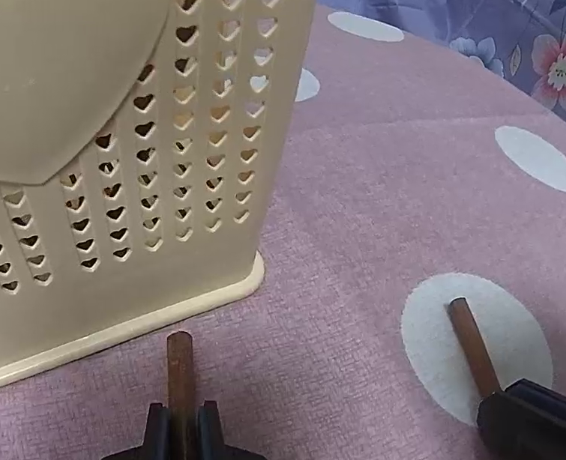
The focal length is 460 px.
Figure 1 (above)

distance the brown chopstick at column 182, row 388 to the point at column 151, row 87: 8.5 cm
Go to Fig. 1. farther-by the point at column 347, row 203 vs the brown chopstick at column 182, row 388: 7.8 cm
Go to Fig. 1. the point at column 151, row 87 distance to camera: 8.5 cm
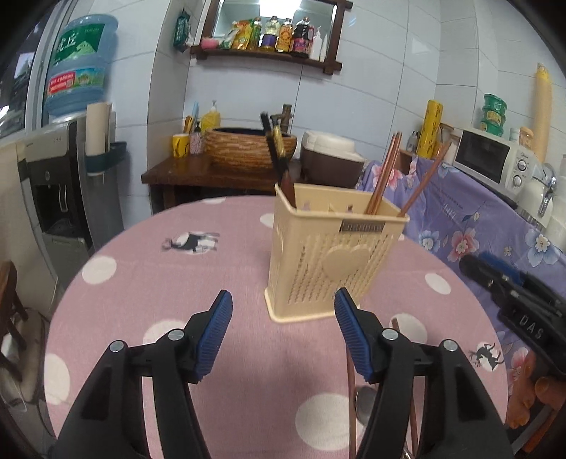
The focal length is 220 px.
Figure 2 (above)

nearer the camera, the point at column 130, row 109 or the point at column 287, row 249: The point at column 287, row 249
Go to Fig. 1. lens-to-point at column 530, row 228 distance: 22.1 cm
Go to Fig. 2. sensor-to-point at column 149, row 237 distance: 35.6 cm
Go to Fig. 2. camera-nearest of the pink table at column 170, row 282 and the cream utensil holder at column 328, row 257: The cream utensil holder
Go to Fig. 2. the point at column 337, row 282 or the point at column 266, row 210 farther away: The point at column 266, row 210
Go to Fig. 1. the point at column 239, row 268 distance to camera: 15.0 cm
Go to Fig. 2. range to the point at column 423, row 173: 94.7 cm
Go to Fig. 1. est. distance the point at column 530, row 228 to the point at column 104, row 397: 21.7 cm
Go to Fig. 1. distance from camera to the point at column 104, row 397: 12.2 cm
